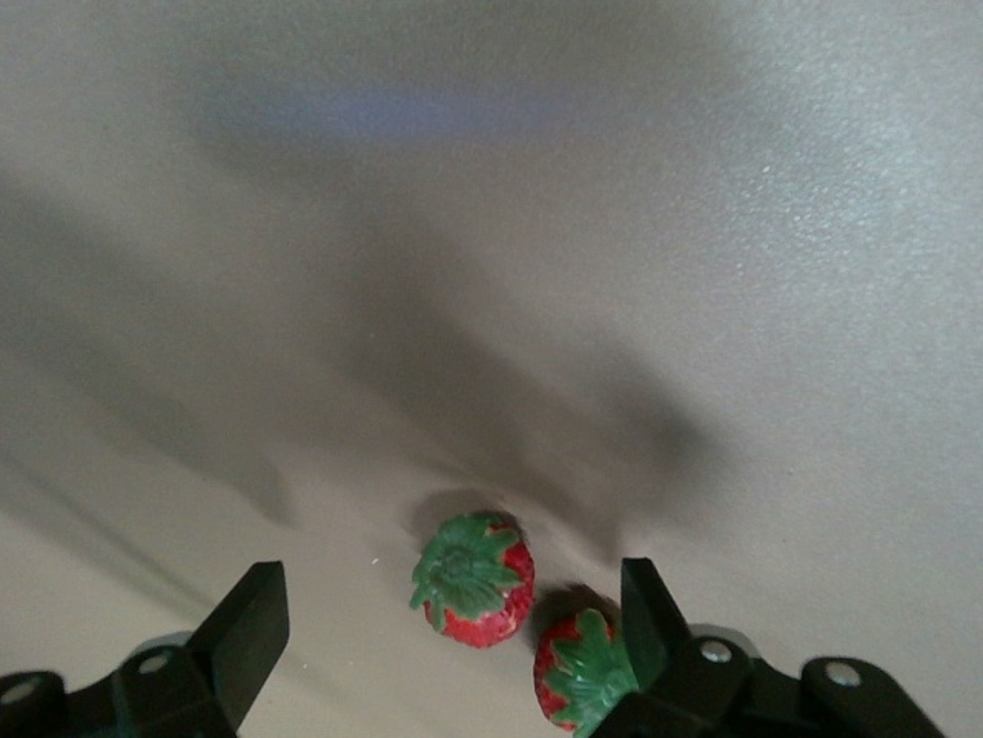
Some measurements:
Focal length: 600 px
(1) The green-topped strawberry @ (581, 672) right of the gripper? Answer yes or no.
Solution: yes
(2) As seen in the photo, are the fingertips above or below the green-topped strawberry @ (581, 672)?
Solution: above
